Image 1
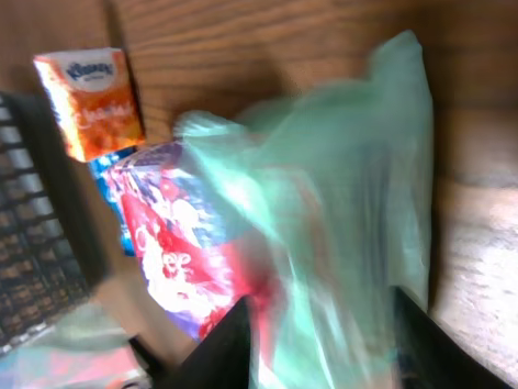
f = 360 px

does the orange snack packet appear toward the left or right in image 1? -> Left.
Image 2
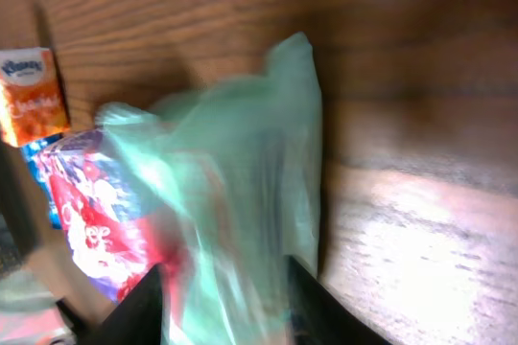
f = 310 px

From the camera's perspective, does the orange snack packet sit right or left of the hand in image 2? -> Left.
